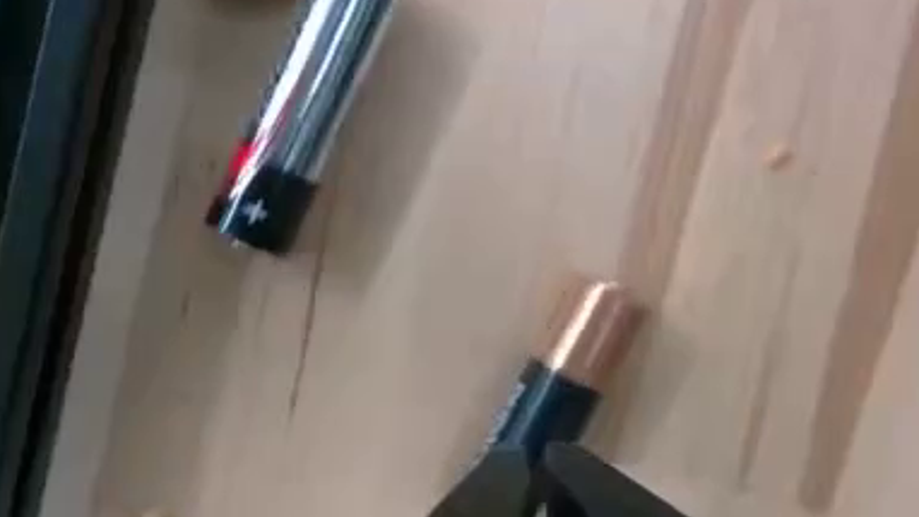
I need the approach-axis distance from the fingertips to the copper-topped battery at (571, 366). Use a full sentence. Looking down the gripper's axis, the fingertips are behind the copper-topped battery at (571, 366) by 27mm.
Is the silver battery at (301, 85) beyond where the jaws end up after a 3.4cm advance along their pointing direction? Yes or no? No.
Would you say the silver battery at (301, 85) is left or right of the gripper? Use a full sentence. The lateral correction needed for the silver battery at (301, 85) is to the left.
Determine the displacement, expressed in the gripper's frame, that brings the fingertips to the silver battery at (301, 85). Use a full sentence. Measured from the fingertips in the gripper's own frame, the silver battery at (301, 85) lies 36mm to the left, 52mm up and 24mm forward.
